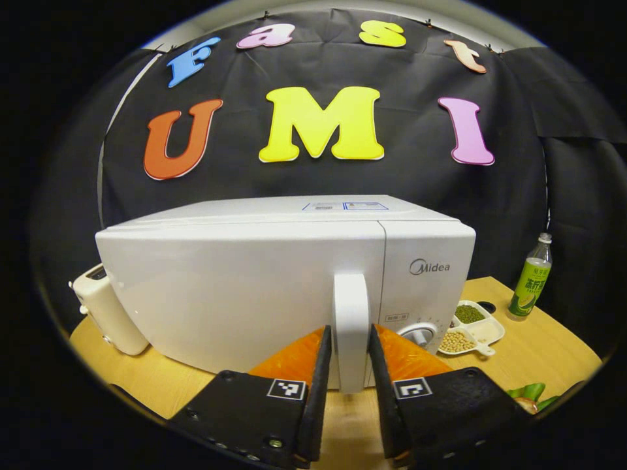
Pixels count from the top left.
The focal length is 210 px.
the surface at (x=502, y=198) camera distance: 0.456 metres
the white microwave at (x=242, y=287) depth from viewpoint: 0.144 metres
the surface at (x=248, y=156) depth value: 0.544 metres
